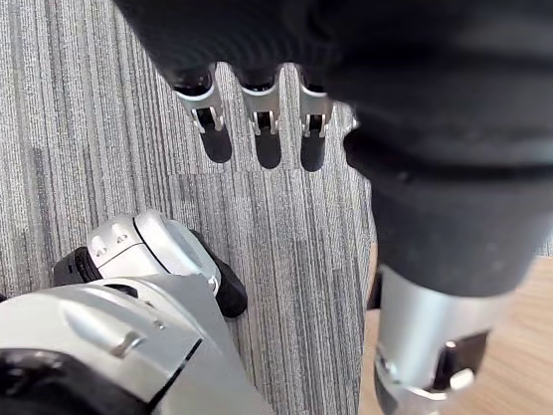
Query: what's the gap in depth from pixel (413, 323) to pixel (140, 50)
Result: approximately 50.9 centimetres
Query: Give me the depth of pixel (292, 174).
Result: approximately 62.9 centimetres
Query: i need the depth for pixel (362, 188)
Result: approximately 66.8 centimetres
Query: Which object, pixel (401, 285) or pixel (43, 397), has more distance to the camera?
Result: pixel (43, 397)
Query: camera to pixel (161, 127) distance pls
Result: approximately 57.1 centimetres
